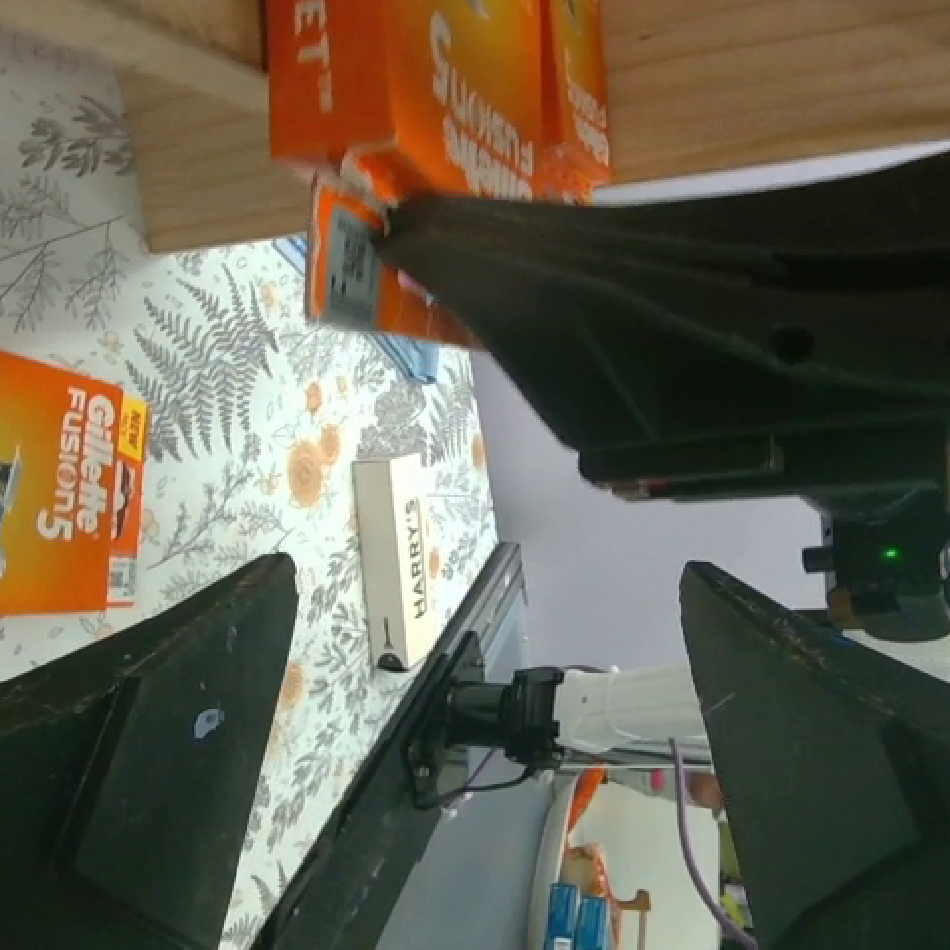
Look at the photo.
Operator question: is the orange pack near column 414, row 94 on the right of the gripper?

No

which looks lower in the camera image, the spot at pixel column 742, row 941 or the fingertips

The spot at pixel column 742, row 941

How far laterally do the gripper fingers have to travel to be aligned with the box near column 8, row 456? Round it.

Left: 7 in

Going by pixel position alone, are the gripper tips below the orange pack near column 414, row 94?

Yes

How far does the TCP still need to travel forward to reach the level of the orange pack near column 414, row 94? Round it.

2 in

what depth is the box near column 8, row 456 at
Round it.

11 in

